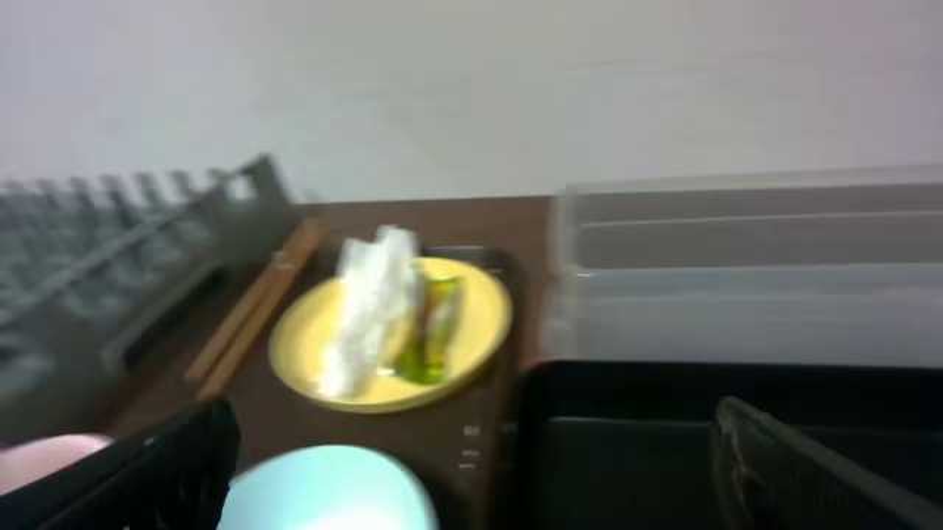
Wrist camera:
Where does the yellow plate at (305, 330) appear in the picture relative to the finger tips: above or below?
above

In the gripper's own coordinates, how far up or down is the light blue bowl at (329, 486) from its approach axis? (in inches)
down: 5 inches

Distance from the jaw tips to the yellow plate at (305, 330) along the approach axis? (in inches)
11 inches

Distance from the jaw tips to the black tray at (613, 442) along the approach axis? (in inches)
6 inches

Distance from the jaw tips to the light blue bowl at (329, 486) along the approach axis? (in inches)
4 inches

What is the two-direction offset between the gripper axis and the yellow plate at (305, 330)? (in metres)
left: 0.14 metres; down: 0.15 metres

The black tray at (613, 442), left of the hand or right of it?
right

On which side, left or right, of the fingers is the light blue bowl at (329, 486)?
left

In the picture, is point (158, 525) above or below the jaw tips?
below

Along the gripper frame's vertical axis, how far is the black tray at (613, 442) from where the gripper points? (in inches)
down: 6 inches

